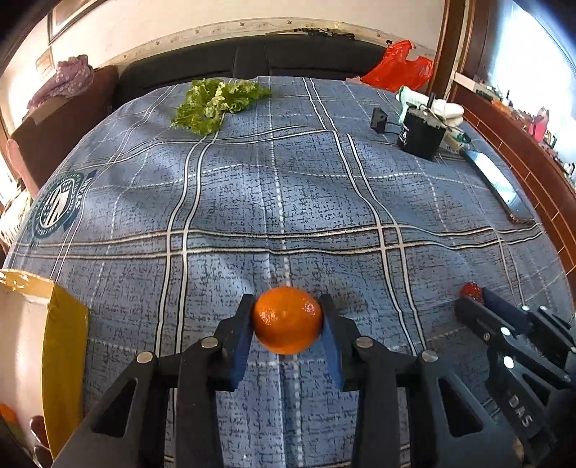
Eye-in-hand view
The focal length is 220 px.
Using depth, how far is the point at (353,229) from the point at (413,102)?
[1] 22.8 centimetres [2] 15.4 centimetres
[1] 22.8 centimetres

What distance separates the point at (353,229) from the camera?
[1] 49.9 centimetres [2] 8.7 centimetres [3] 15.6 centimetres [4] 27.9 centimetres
[3] 15.6 centimetres

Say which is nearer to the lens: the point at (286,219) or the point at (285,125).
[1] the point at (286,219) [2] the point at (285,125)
[1] the point at (286,219)

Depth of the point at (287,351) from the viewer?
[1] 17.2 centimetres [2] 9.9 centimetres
[2] 9.9 centimetres

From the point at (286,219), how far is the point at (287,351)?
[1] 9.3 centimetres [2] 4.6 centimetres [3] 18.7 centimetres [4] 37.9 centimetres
[1] 9.3 centimetres

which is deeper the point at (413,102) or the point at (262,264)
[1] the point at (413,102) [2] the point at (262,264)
[1] the point at (413,102)

